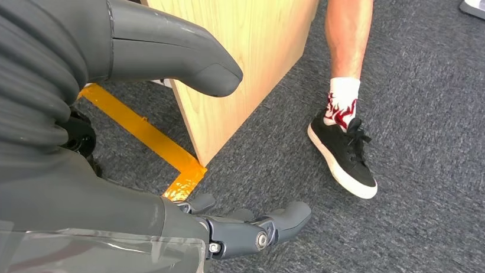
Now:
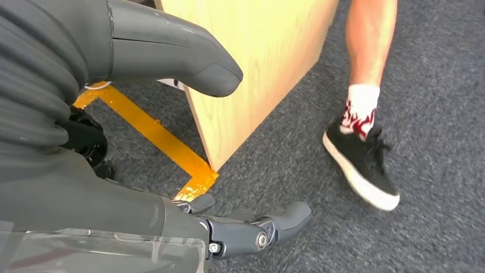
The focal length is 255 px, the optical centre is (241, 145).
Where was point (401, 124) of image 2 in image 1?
[382, 116]
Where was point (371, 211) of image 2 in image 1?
[356, 200]
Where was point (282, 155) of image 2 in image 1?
[269, 149]
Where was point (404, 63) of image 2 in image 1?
[384, 57]
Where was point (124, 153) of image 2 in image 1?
[112, 151]
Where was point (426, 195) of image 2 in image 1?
[407, 183]
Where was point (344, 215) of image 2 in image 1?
[331, 205]
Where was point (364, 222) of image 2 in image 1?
[350, 210]
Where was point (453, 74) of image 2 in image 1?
[430, 67]
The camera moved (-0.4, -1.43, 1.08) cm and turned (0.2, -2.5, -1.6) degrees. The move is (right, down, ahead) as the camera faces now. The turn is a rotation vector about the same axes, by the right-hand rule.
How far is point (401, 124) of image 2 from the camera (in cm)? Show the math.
Same point in image 1: (382, 116)
Lens distortion: small
With the camera's turn undone = (382, 116) rotated by (-0.2, 2.5, 1.6) degrees = (398, 120)
Parallax in y = 120 - 124 = -4 px, too small to triangulate
Depth: about 82.5 cm
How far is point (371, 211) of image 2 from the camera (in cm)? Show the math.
Same point in image 1: (356, 200)
Lens distortion: small
With the camera's turn undone = (356, 200) rotated by (-0.2, 2.5, 1.6) degrees = (368, 206)
Parallax in y = 206 - 211 = -5 px, too small to triangulate
Depth: about 70.0 cm
